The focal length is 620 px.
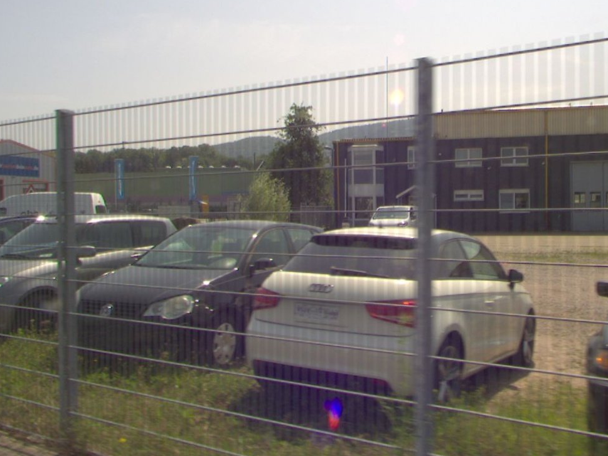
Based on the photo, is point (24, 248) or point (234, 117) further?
point (24, 248)

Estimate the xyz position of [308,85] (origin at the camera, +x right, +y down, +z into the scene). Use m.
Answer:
(0.03, -0.65, 2.93)

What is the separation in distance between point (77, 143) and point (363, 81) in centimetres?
212

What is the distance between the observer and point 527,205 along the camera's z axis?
45.7 meters

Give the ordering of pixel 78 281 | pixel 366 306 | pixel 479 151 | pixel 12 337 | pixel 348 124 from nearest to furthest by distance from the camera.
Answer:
pixel 348 124
pixel 78 281
pixel 366 306
pixel 12 337
pixel 479 151

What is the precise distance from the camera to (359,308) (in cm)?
441

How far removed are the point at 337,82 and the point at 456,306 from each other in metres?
2.41

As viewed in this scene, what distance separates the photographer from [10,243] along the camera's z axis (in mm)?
4414

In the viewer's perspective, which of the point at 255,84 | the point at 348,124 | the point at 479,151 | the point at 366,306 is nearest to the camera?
the point at 348,124

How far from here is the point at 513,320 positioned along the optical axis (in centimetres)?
593

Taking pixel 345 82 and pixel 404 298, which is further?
pixel 404 298

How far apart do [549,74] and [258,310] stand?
3.23m

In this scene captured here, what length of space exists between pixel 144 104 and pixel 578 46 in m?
2.38

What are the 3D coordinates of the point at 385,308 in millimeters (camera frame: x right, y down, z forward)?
(588, 551, 4361)

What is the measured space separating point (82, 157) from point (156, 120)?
73cm

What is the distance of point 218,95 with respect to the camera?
3227 millimetres

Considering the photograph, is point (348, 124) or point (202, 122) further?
point (202, 122)

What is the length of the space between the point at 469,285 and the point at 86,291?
291 centimetres

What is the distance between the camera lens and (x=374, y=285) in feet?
14.5

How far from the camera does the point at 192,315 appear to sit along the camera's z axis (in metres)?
5.76

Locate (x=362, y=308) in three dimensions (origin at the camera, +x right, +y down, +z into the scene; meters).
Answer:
(0.43, 0.55, 4.41)

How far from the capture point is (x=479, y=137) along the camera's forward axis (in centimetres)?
4246

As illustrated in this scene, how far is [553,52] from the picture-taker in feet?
7.37
